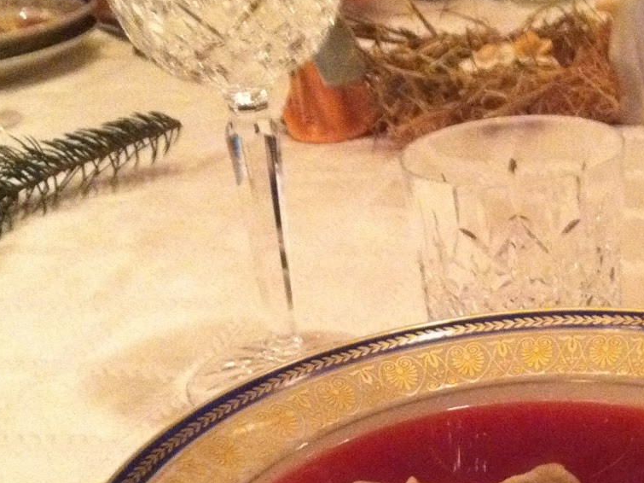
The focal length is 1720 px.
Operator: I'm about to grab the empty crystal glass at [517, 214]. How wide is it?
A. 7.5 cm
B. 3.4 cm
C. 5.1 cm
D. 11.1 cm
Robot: A
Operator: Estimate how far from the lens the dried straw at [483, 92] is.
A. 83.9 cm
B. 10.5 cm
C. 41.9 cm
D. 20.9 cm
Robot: A
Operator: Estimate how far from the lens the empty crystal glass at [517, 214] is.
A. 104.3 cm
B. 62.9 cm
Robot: B
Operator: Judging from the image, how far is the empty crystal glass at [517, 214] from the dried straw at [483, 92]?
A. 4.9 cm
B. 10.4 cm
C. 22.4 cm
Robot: C
